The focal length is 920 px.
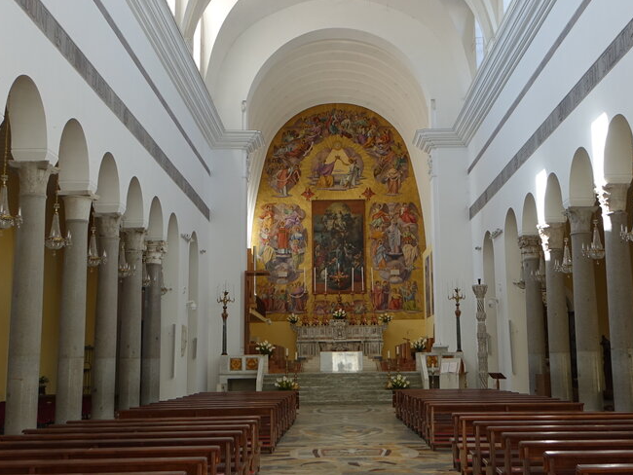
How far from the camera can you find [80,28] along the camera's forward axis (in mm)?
13069

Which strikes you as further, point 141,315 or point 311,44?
point 311,44

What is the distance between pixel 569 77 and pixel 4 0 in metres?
9.31

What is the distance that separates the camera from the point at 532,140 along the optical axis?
18351 millimetres

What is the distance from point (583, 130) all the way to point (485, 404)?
468 cm

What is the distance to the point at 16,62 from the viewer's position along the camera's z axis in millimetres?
10424

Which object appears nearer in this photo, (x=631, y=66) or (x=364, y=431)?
(x=631, y=66)

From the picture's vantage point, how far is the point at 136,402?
1836cm

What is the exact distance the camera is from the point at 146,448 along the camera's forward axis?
746cm

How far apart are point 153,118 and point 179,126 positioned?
10.9 ft

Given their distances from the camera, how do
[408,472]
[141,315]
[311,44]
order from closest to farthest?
1. [408,472]
2. [141,315]
3. [311,44]

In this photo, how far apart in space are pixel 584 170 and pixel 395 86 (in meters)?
17.3

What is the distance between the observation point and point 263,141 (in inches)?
1382

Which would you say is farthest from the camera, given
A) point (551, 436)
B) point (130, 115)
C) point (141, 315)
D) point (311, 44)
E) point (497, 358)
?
point (311, 44)

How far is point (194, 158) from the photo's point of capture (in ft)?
80.4

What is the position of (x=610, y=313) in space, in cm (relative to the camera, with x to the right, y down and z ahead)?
(437, 114, 1354)

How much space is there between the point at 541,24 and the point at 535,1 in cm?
56

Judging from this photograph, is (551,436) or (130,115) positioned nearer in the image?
(551,436)

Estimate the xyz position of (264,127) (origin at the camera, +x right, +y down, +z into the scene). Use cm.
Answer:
(-194, -414, 3421)

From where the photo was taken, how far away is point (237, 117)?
92.0 ft

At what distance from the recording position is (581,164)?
15.2 metres

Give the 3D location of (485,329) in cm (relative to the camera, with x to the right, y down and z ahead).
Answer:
(445, 242, 2410)

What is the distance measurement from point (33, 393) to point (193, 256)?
45.8ft
